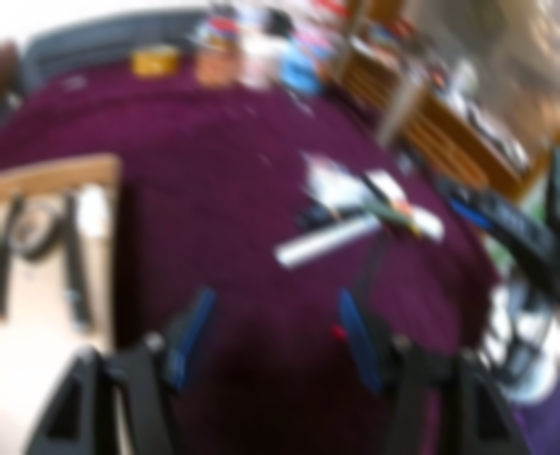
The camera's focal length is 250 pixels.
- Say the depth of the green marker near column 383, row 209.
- 259 mm
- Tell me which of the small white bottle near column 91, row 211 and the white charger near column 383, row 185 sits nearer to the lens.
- the small white bottle
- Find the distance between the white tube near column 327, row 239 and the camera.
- 227 mm
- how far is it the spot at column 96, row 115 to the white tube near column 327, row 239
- 381 mm
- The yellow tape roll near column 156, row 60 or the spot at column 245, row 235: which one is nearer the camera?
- the spot at column 245, row 235
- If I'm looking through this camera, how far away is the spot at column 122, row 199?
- 204 mm
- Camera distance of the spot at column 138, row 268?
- 170 mm
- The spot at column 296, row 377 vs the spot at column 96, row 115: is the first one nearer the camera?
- yes
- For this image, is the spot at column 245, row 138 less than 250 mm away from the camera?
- no
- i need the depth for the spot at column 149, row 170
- 236 mm
